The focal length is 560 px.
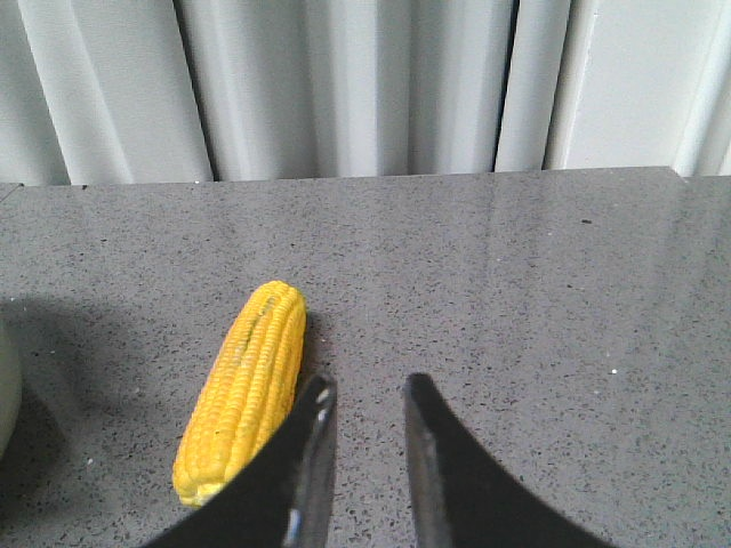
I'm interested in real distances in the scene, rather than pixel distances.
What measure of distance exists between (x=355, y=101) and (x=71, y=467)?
404 millimetres

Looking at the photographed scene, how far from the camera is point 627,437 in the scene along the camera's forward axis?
12.53 inches

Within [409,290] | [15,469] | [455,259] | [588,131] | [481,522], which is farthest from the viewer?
[588,131]

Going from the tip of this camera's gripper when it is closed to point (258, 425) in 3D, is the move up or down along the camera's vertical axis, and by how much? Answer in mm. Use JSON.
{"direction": "down", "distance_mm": 48}

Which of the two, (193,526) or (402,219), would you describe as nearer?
(193,526)

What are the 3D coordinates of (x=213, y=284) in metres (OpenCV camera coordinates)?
(-0.125, 0.018, 0.445)

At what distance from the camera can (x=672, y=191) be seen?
553 mm

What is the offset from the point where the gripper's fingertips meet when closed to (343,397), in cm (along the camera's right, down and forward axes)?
(-1.7, 5.2, 22.9)

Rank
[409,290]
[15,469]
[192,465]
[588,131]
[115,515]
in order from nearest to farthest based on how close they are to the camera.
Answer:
[192,465]
[115,515]
[15,469]
[409,290]
[588,131]

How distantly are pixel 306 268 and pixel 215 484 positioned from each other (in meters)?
0.23

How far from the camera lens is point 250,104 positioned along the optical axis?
54.7cm

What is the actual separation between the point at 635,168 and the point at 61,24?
573mm

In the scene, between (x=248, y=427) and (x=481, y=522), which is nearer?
(x=481, y=522)

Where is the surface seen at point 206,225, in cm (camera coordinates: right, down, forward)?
(-15.2, -3.4, 51.9)

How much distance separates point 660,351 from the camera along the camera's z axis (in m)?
0.37

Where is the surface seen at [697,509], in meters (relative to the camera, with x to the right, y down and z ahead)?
(0.164, 0.124, 0.282)

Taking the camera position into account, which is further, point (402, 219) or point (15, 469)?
point (402, 219)

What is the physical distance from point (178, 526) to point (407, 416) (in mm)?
48

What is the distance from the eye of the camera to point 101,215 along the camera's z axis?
539 mm

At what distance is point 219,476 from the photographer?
0.25 metres

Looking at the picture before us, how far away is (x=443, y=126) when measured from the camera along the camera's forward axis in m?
0.59

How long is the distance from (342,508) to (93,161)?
46.6 cm

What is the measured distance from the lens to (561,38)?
53.6 centimetres

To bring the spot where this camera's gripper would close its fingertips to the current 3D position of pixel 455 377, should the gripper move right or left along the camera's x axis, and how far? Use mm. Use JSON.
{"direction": "right", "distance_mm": 54}

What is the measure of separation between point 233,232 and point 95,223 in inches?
5.28

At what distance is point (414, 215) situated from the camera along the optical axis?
0.53 m

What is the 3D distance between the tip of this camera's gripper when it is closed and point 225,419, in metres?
0.18
